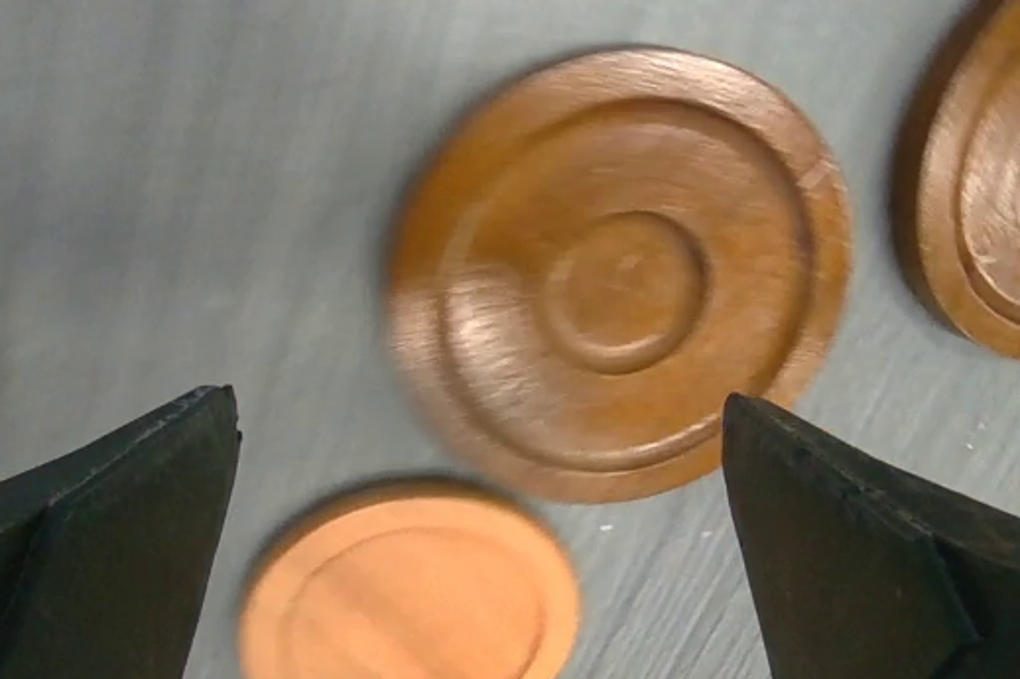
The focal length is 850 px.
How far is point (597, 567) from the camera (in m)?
0.236
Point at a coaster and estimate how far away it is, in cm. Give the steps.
Location: (623, 262)
Endpoints: (433, 425), (802, 115)
Apparent size = √((802 - 433)² + (425 - 115)²) = 482 px
Actual size ≈ 10.9 cm
Distance = focal length · actual size / apparent size = 850 · 10.9 / 482 = 19.2 cm
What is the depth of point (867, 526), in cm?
9.3
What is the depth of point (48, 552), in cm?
8.7
